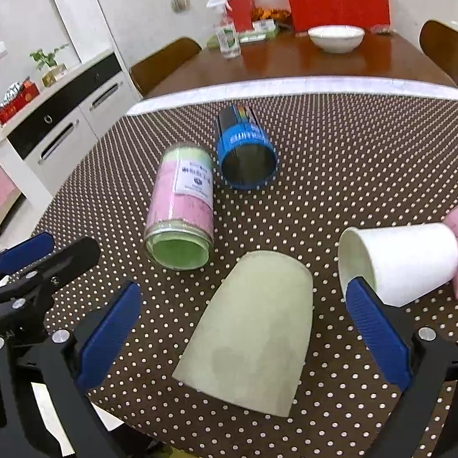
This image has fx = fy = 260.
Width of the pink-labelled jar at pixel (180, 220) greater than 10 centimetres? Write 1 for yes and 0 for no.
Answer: 0
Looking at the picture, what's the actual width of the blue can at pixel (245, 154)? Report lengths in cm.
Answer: 6.1
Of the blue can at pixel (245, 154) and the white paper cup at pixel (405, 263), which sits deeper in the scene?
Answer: blue can
